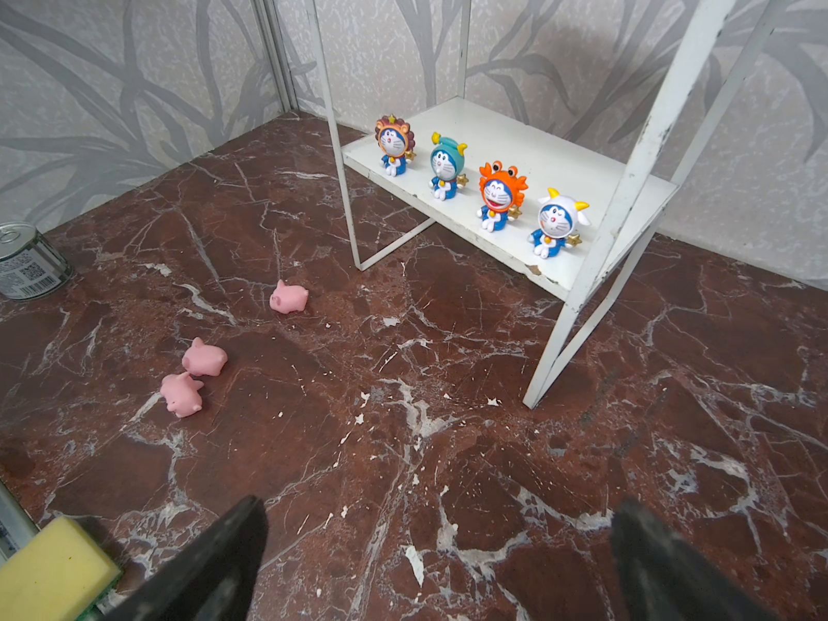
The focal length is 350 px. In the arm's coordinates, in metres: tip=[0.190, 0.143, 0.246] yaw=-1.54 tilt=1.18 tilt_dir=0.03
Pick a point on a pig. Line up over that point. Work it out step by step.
Pig: pixel (203, 360)
Spot straight below the gripper: (430, 595)
Error right in the image ≈ -0.246 m
Error up in the image ≈ 0.192 m
Image right, in the arm's axes = (cos(yaw), sin(yaw)) = (cos(-1.54), sin(-1.54)) = (0.031, -1.000)
Image up, in the arm's axes = (-sin(yaw), cos(yaw)) = (1.000, 0.031)
Move = error right · image right + error up · image up = -0.246 · (0.031, -1.000) + 0.192 · (1.000, 0.031) = (0.184, 0.252) m
Goal = tip + move = (0.190, 0.143) + (0.184, 0.252) = (0.374, 0.395) m
Length of the move = √(0.184² + 0.252²) = 0.312 m
Lined up already (within 0.02 m)? 0.312 ≥ 0.02, so no
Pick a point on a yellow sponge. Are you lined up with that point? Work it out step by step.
Yellow sponge: pixel (51, 580)
Spot straight below the gripper: (430, 595)
Error right in the image ≈ -0.284 m
Error up in the image ≈ 0.009 m
Image right, in the arm's axes = (cos(yaw), sin(yaw)) = (cos(-1.54), sin(-1.54)) = (0.031, -1.000)
Image up, in the arm's axes = (-sin(yaw), cos(yaw)) = (1.000, 0.031)
Move = error right · image right + error up · image up = -0.284 · (0.031, -1.000) + 0.009 · (1.000, 0.031) = (0.000, 0.284) m
Goal = tip + move = (0.190, 0.143) + (0.000, 0.284) = (0.190, 0.427) m
Length of the move = √(0.000² + 0.284²) = 0.284 m
Lined up (within 0.02 m)? 0.284 ≥ 0.02, so no
